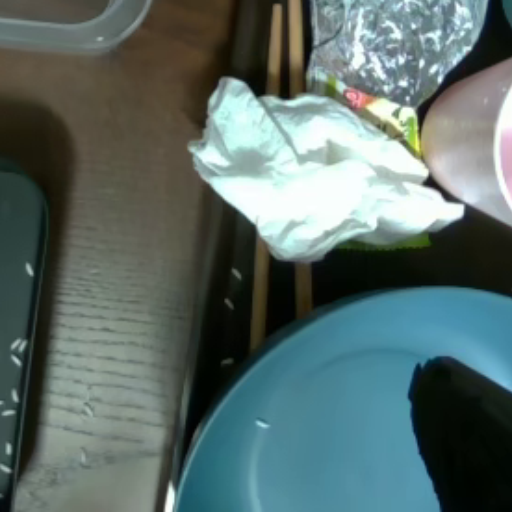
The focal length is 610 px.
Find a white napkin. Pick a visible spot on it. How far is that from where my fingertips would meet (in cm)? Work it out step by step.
Where the fingertips would meet: at (167, 392), depth ≈ 9.5 cm
White napkin: at (310, 171), depth ≈ 24.5 cm
Forward = object depth - fingertip depth = 24.5 - 9.5 = 15.0 cm
Right of the fingertips ≈ 5.7 cm
Down from the fingertips ≈ -3.7 cm
Distance = √(forward² + right² + down²) = √(15.0² + 5.7² + (-3.7)²) = 16.5 cm
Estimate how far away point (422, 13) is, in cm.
24.8
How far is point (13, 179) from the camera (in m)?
0.274
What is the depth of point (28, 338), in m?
0.280
